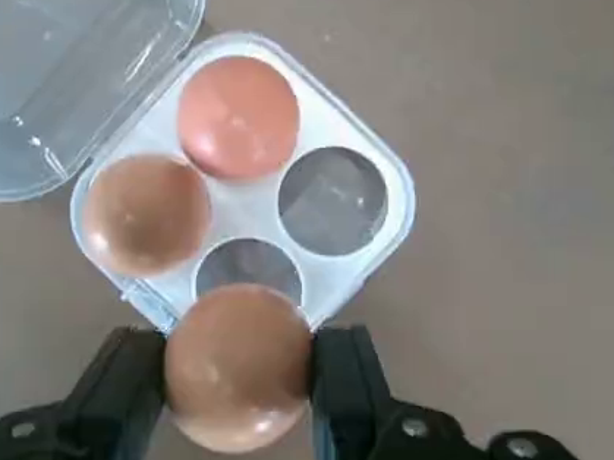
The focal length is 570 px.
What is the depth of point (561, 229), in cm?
23.9
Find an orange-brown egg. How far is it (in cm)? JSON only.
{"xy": [238, 353], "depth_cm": 12.4}
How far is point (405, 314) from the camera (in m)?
0.243
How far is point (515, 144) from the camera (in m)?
0.236
